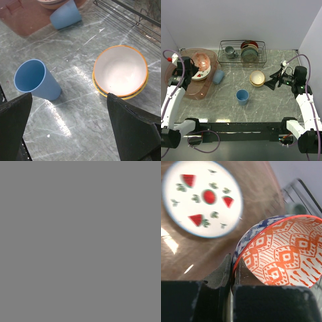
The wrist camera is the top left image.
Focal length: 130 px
Input: depth of the cream bowl located at (120, 70)
Output: Roughly 12.5 inches
Input: In three-dimensional space, how far apart are the cream bowl located at (120, 70) and the surface at (40, 78)?
Output: Roughly 8.8 inches
Input: Is the distance from the camera to the surface at (135, 116) smaller than the distance from the camera to the surface at (147, 6)?
Output: Yep
